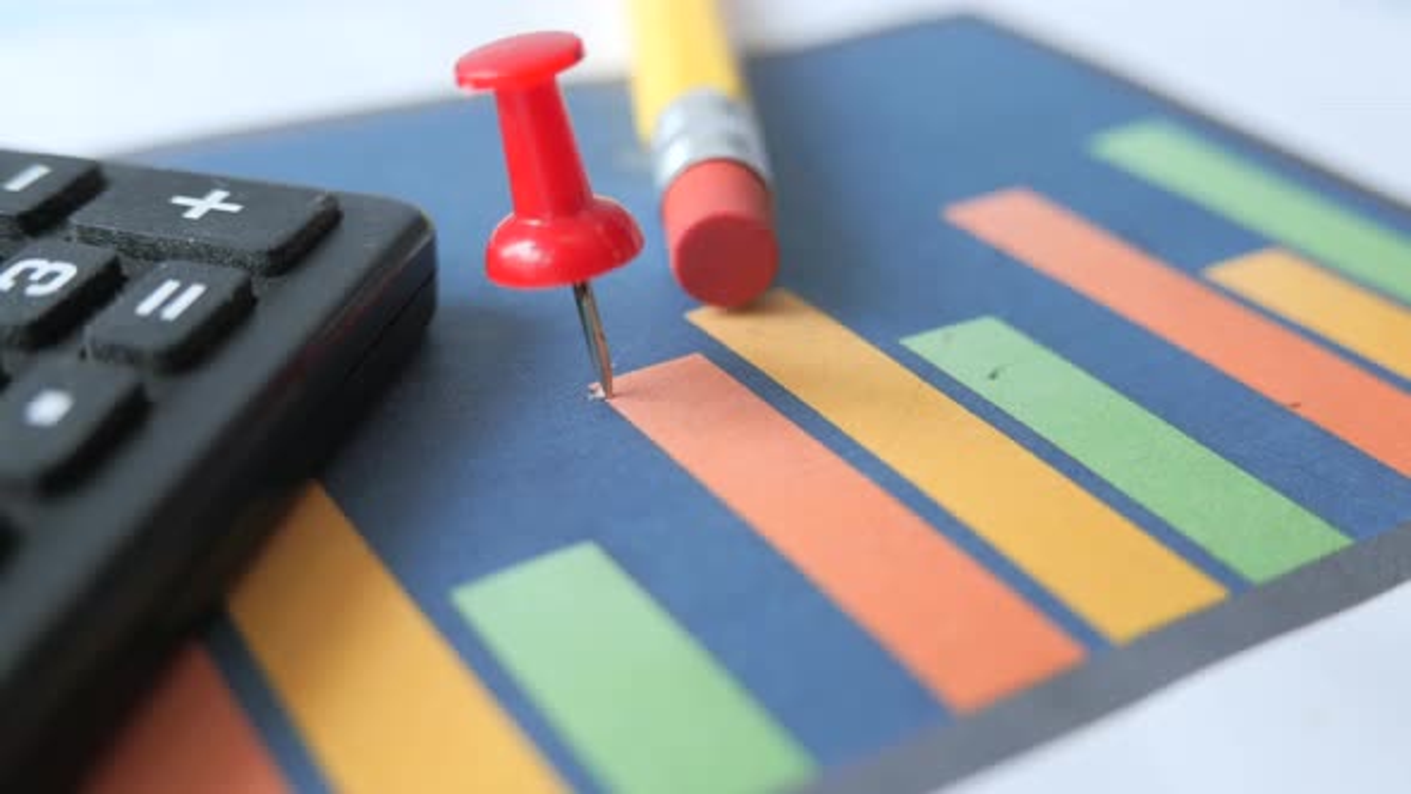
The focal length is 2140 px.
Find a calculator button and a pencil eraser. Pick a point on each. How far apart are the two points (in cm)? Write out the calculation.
Calculator button: pixel (206, 221), depth: about 11.8 cm
Pencil eraser: pixel (721, 233), depth: about 12.7 cm
Difference in the image plane: about 2.8 cm
Depth difference = 12.7 - 11.8 = 0.9 cm
Total distance = sqrt(difference in the image plane^2 + depth difference^2) = sqrt(2.8^2 + 0.9^2) = 2.9 cm
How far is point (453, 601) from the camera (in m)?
0.107
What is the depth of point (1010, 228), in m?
0.141
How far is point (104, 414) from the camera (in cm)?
10.4
